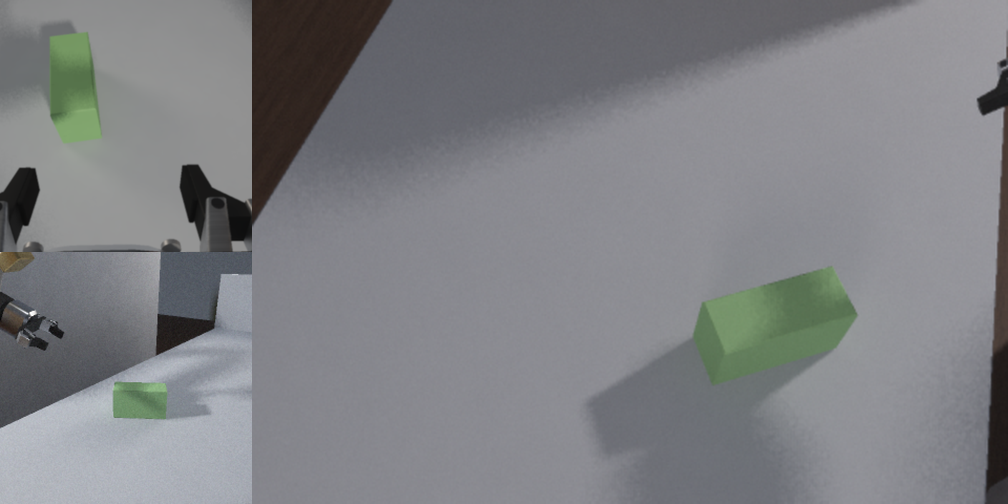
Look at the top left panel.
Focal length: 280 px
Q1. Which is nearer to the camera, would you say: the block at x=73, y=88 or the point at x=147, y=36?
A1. the block at x=73, y=88

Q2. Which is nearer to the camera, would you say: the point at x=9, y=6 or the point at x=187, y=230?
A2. the point at x=187, y=230

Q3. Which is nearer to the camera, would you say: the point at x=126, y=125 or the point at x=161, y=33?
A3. the point at x=126, y=125

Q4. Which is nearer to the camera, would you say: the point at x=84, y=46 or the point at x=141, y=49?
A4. the point at x=84, y=46

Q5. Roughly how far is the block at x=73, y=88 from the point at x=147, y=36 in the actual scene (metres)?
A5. 0.164 metres

